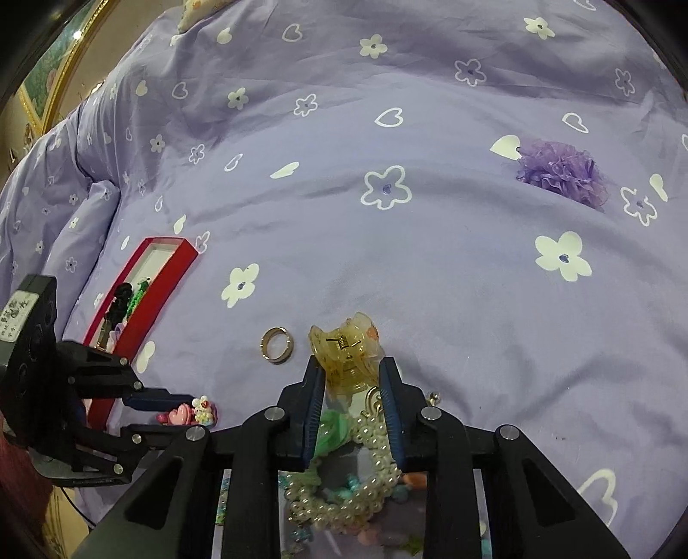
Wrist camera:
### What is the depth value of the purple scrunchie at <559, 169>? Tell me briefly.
Approximately 13.0 centimetres.

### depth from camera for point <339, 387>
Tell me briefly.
About 12.2 centimetres.

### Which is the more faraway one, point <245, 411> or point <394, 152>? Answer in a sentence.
Point <394, 152> is deeper.

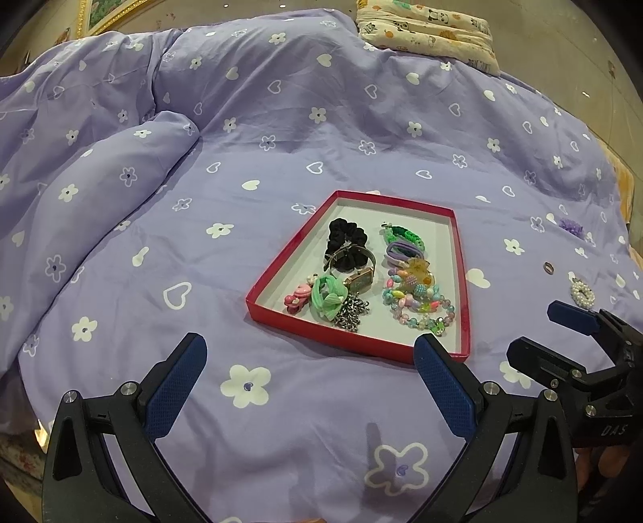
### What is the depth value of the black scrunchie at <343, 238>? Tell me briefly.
Approximately 32.1 centimetres.

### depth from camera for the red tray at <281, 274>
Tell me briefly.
About 28.9 centimetres.

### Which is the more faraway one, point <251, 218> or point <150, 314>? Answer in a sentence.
Point <251, 218> is deeper.

